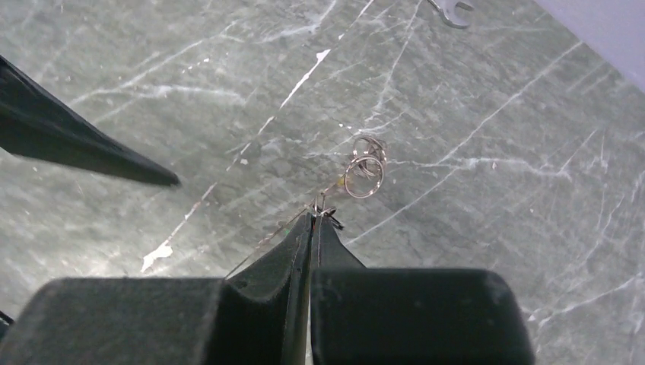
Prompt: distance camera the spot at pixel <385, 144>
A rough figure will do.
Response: 41cm

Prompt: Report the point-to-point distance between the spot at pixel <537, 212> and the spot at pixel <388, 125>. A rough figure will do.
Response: 23cm

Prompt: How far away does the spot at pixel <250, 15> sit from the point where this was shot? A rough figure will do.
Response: 40cm

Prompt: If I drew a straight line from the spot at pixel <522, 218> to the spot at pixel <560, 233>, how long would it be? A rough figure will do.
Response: 6cm

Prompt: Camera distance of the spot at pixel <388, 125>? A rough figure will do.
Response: 41cm

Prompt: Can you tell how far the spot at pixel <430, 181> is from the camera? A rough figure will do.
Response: 41cm

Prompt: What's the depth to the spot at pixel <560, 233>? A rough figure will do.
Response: 43cm

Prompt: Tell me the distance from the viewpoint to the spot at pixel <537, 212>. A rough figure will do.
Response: 43cm

